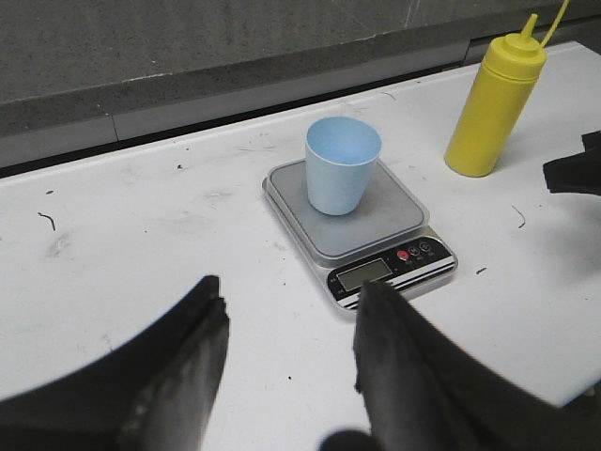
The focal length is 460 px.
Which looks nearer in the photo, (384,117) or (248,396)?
(248,396)

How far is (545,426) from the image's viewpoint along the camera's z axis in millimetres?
64

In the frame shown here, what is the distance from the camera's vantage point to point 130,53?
0.573 metres

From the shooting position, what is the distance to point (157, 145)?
0.604 metres

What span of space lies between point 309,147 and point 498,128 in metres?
0.259

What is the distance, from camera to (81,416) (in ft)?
0.196

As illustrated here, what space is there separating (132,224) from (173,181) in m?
0.077

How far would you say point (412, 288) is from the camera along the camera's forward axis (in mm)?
456

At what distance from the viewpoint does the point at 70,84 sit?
51.6 centimetres

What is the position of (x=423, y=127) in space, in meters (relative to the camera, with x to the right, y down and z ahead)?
(0.181, -0.114, 0.680)

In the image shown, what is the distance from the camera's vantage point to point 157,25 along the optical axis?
2.057 ft

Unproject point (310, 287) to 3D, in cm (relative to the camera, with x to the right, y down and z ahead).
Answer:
(0.9, 8.3, 46.6)

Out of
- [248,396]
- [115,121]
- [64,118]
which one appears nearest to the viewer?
[248,396]

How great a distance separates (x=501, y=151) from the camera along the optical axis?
0.652 m

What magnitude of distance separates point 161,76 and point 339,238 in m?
0.285

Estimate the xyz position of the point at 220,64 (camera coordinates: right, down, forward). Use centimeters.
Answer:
(-10.1, -17.4, 57.4)

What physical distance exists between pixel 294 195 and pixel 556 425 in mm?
444

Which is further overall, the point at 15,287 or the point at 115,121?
the point at 115,121

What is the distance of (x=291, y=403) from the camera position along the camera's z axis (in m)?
0.385

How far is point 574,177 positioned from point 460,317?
0.557 ft

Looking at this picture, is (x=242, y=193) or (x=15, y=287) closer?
(x=15, y=287)

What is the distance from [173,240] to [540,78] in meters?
0.687

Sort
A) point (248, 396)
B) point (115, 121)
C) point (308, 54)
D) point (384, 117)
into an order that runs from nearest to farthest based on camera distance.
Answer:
point (248, 396) → point (115, 121) → point (308, 54) → point (384, 117)
